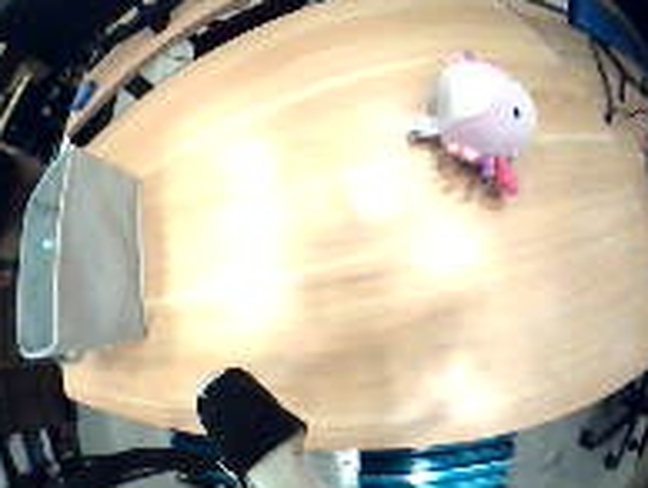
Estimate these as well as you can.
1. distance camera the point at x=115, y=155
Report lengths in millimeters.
Close to 461 millimeters.
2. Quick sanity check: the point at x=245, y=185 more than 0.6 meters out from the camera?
no
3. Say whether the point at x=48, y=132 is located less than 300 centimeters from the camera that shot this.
yes
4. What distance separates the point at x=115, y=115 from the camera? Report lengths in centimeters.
About 195 centimeters from the camera.
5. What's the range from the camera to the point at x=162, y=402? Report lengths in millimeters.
The depth is 277 millimeters.
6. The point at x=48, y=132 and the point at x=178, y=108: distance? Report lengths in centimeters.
roughly 237 centimeters
